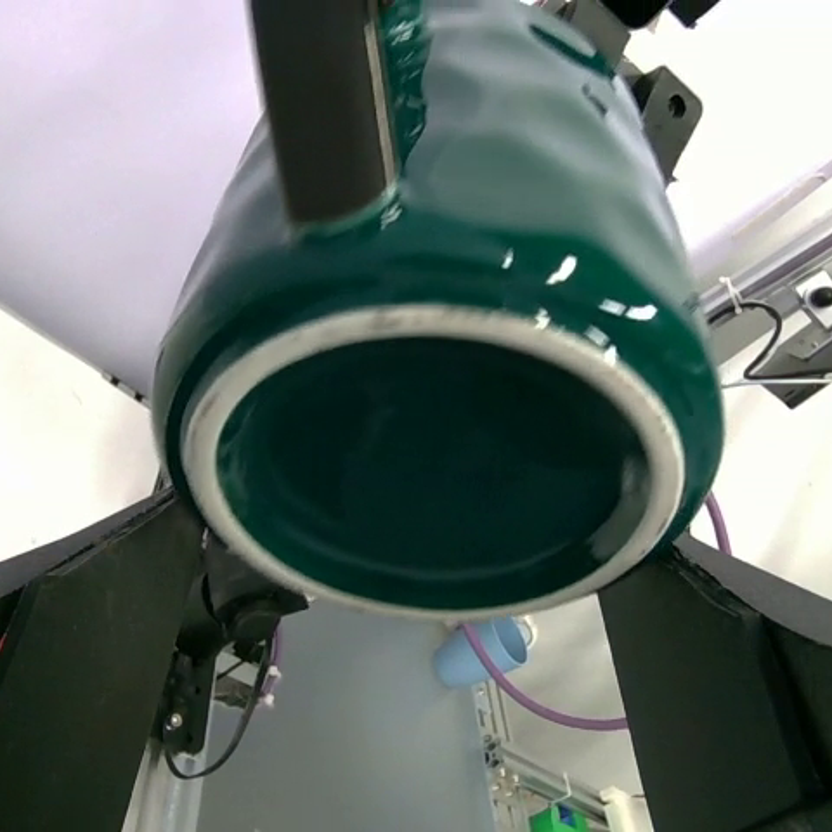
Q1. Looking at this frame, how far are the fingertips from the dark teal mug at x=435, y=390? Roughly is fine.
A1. 6 cm

